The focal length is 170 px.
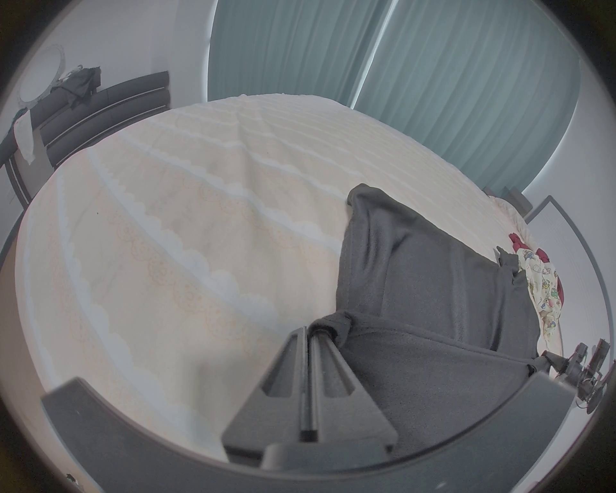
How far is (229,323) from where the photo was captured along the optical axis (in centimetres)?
8.6

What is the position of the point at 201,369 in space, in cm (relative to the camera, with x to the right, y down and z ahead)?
(-5.6, 6.5, 6.7)

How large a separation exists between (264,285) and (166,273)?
68 millimetres

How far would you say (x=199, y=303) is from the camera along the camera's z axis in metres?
0.09

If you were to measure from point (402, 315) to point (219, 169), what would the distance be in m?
0.23

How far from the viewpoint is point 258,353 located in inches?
3.19

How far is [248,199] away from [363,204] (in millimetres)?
116

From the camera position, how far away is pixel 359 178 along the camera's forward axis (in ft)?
0.76

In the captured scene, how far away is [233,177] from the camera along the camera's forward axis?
0.533 feet

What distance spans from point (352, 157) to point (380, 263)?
23.1cm

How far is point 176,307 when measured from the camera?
0.08 m

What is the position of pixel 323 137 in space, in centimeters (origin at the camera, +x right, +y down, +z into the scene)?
(3.3, -22.5, 30.8)

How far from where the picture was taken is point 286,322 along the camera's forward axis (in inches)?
3.77

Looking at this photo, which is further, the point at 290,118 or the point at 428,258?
the point at 290,118

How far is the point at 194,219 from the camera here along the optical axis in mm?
121

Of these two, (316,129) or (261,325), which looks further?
(316,129)

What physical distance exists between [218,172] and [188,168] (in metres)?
0.04

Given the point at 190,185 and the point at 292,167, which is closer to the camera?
the point at 190,185

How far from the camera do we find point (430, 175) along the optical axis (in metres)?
0.40

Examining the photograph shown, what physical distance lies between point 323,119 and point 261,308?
21.46 inches

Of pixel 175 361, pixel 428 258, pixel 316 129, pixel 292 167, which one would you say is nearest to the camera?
pixel 175 361

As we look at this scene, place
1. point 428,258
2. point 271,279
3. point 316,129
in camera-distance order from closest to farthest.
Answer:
point 271,279 < point 428,258 < point 316,129

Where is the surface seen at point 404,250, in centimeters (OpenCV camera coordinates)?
(10.2, 0.4, 16.1)
